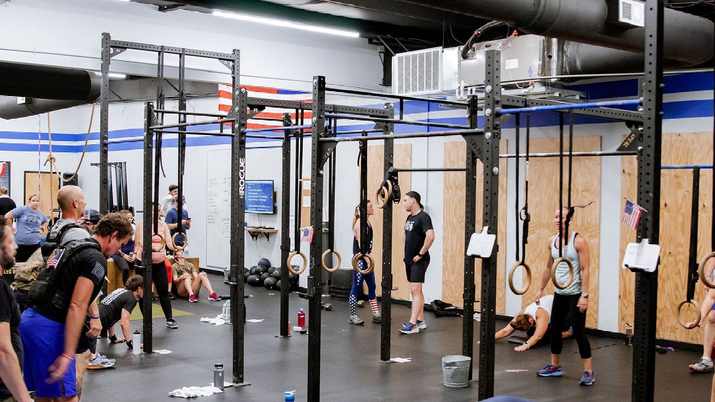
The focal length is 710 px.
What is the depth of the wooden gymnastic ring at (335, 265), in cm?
581.8
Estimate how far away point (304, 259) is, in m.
6.035
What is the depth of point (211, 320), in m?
8.766
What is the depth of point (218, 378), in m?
5.711
